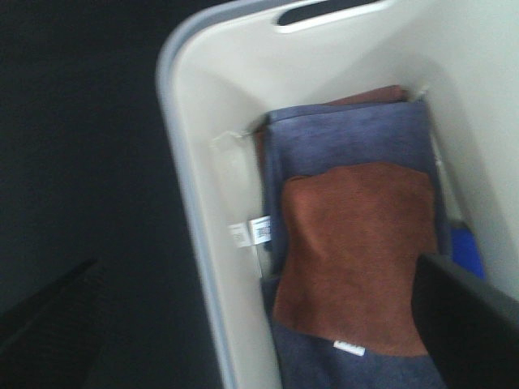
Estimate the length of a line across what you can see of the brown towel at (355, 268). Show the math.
Actual size ≈ 14.8 cm
Endpoints: (349, 342), (364, 164)
Size in pixels = √((364 - 349)² + (342 - 164)²) = 179 px
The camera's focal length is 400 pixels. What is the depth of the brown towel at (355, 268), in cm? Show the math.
Depth = focal length · actual size / size in pixels = 400 · 14.8 / 179 = 33.1 cm
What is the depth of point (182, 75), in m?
0.28
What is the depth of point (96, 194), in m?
0.46
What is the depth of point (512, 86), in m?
0.30
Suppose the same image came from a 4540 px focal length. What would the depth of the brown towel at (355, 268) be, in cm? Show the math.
Depth = focal length · actual size / size in pixels = 4540 · 14.8 / 179 = 375.4 cm
